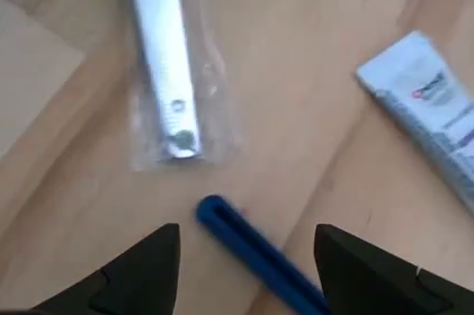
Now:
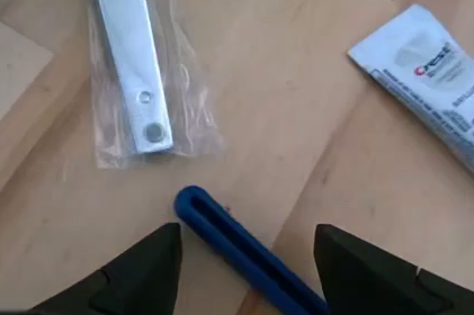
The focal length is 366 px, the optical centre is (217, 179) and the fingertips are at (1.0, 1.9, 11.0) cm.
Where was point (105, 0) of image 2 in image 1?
[141, 3]
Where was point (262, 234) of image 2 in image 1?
[273, 236]
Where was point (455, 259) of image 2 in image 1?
[435, 261]
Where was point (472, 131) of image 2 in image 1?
[457, 152]
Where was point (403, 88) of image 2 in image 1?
[402, 109]
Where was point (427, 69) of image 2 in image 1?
[422, 93]
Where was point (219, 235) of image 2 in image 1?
[236, 238]
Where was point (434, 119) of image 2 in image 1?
[426, 140]
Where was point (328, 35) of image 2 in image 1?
[338, 52]
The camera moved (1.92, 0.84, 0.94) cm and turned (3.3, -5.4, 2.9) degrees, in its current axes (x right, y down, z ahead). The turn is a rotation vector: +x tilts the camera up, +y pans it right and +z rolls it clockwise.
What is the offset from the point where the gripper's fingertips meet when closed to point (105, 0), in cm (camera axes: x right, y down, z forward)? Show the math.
In image 1: (141, 3)
Lens distortion: small
Without the rotation = (141, 3) rotated by (-3.3, 5.4, -2.9) degrees = (170, 34)
Disparity in x = 170 - 105 = 65 px
Pixels from centre = 170 - 217 = -47 px
Depth = (focal length × move right - pixels from centre × move ahead) / disparity = (366 × 1.92 - (-47) × 0.94) / 65 = (702.72 - (-44.18)) / 65 = 746.9 / 65 = 11.5 cm
Right of the camera = (x - centre x) × depth / focal length = (105 - 217) × 11.5 / 366 = -3.5 cm
Down from the camera = (y - centre y) × depth / focal length = (0 - 179) × 11.5 / 366 = -5.6 cm
From the fingertips = (right, down, depth) - fingertips = (-3.5, -5.6, 11.5) - (1.0, 1.9, 11.0) = (-4.5, -7.5, 0.5) cm
Between the fingers? no
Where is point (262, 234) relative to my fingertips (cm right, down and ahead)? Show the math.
In image 1: (273, 236)
Lens distortion: small
Without the rotation = (273, 236) rotated by (-3.3, 5.4, -2.9) degrees = (313, 255)
Disparity in x = 313 - 262 = 51 px
Pixels from centre = 313 - 217 = 96 px
Depth = (focal length × move right - pixels from centre × move ahead) / disparity = (366 × 1.92 - 96 × 0.94) / 51 = (702.72 - 90.24) / 51 = 612.48 / 51 = 12.0 cm
Right of the camera = (x - centre x) × depth / focal length = (262 - 217) × 12.0 / 366 = 1.5 cm
Down from the camera = (y - centre y) × depth / focal length = (234 - 179) × 12.0 / 366 = 1.8 cm
From the fingertips = (right, down, depth) - fingertips = (1.5, 1.8, 12.0) - (1.0, 1.9, 11.0) = (0.5, -0.1, 1.0) cm
Between the fingers? maybe
